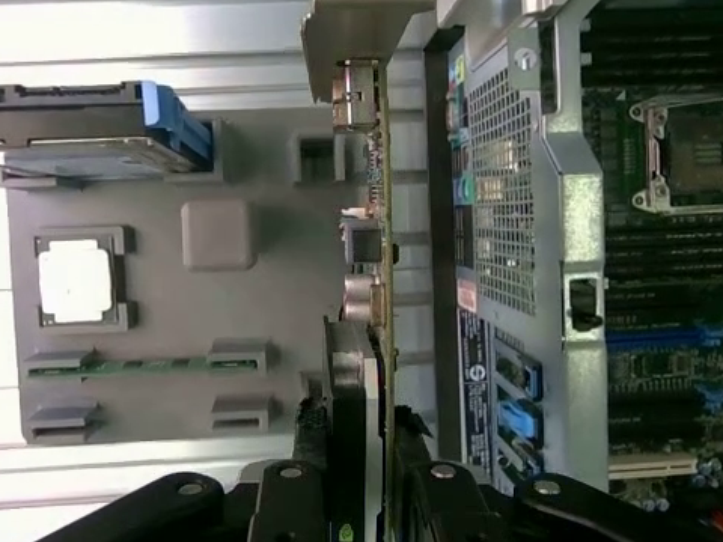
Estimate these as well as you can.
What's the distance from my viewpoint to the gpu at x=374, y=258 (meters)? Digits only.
0.149

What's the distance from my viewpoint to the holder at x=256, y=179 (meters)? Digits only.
0.371

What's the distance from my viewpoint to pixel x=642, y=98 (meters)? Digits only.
0.376

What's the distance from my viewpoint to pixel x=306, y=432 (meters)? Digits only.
0.137

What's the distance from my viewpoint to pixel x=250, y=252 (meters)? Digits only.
0.237

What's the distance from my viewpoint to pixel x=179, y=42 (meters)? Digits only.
0.365

